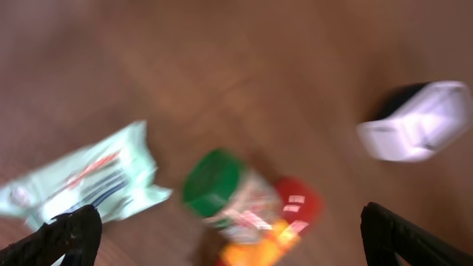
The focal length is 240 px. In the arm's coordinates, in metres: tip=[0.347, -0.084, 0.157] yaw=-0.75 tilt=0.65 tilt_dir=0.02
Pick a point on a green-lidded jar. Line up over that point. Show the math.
Green-lidded jar: at (229, 194)
Where the gripper would land: (155, 162)
Offset right in the image ≈ 0.047 m
Offset up in the image ≈ -0.020 m
Image right, in the arm's axes = (cos(yaw), sin(yaw)) = (cos(-0.75), sin(-0.75)) = (0.732, -0.682)
Image up, in the arm's axes = (-sin(yaw), cos(yaw)) = (0.682, 0.732)
Move = offset right · image right + offset up · image up = 0.047 · (0.732, -0.682) + (-0.020) · (0.682, 0.732) = (0.021, -0.047) m
New position = tip + move = (0.347, -0.084) + (0.021, -0.047) = (0.368, -0.131) m
Distance to move = √(0.021² + (-0.047)²) = 0.051 m
Lined up to begin with (within 0.02 m)? 0.051 ≥ 0.02, so no
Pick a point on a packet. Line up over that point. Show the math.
Packet: at (100, 176)
Where the gripper would land: (155, 162)
Offset right in the image ≈ -0.049 m
Offset up in the image ≈ -0.006 m
Image right, in the arm's axes = (cos(yaw), sin(yaw)) = (cos(-0.75), sin(-0.75)) = (0.732, -0.682)
Image up, in the arm's axes = (-sin(yaw), cos(yaw)) = (0.682, 0.732)
Move = offset right · image right + offset up · image up = -0.049 · (0.732, -0.682) + (-0.006) · (0.682, 0.732) = (-0.040, 0.029) m
New position = tip + move = (0.347, -0.084) + (-0.040, 0.029) = (0.307, -0.055) m
Distance to move = √((-0.040)² + 0.029²) = 0.049 m
Lined up to begin with (within 0.02 m)? 0.049 ≥ 0.02, so no
